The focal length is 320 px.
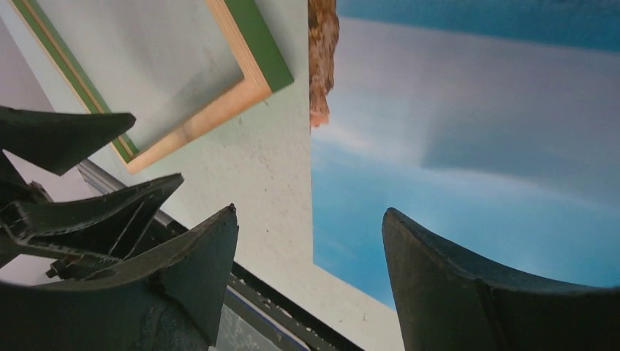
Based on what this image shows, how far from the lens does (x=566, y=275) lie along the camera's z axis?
0.147 metres

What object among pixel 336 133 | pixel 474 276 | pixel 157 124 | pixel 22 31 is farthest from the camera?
pixel 22 31

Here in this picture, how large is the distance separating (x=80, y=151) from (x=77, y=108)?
287 millimetres

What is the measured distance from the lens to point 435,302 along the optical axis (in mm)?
86

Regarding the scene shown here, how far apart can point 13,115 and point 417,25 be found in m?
0.264

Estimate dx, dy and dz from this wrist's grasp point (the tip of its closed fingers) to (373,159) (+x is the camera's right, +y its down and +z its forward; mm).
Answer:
(36, -26, 28)

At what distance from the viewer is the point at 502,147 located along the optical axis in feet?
0.438

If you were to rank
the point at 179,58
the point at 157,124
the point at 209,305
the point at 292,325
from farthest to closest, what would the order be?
the point at 292,325, the point at 157,124, the point at 179,58, the point at 209,305

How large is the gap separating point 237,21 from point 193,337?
151 mm

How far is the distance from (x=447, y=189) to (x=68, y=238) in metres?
0.225

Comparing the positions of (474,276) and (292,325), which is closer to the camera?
(474,276)

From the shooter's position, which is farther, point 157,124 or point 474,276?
point 157,124

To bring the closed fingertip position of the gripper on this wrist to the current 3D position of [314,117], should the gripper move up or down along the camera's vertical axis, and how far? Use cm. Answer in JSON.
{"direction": "up", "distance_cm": 5.0}

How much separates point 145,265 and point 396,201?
0.456ft

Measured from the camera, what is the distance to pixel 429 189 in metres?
0.167

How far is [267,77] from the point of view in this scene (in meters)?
0.176

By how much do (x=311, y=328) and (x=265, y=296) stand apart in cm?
7.4

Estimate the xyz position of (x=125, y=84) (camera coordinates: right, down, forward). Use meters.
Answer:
(-0.200, -0.097, 0.334)

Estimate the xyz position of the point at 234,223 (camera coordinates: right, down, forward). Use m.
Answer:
(-0.035, 0.021, 0.141)

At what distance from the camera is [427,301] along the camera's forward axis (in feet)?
0.300

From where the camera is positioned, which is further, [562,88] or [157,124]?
[157,124]

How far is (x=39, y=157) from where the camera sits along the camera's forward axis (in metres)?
0.241

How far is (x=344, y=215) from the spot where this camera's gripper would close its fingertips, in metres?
0.072

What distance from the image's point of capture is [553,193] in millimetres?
131

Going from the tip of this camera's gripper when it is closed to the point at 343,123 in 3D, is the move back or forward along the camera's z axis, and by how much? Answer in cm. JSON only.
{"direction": "forward", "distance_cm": 2.5}

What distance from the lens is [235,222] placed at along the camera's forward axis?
0.143m

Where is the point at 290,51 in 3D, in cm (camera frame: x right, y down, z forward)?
(-1.3, -7.1, 17.9)
